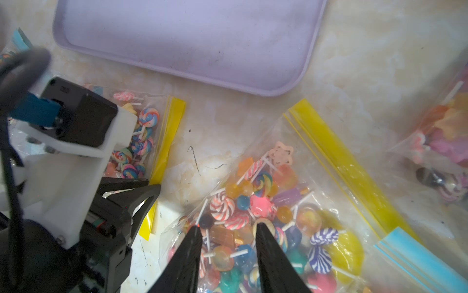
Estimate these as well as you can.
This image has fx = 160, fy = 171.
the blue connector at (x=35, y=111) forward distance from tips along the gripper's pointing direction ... 2.4 centimeters
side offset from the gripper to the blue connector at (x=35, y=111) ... Left: 10.7 centimeters
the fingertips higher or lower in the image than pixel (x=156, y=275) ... Higher
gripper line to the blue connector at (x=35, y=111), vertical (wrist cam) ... Up: 6.2 centimeters
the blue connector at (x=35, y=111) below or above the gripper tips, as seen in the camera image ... Above
